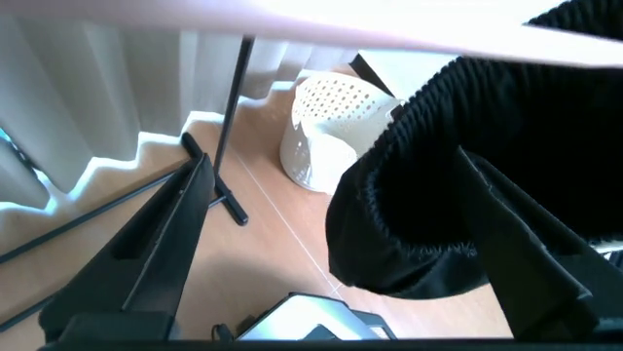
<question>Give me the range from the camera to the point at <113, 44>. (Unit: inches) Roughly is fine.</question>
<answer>28 in.</answer>
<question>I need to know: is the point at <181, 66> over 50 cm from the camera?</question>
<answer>Yes.</answer>
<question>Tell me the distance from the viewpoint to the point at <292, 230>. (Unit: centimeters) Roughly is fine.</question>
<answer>115 cm.</answer>
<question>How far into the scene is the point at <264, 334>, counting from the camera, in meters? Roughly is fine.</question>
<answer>0.77 m.</answer>
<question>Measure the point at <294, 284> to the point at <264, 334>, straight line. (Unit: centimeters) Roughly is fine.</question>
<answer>31 cm.</answer>
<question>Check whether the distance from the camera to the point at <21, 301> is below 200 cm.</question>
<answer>Yes.</answer>
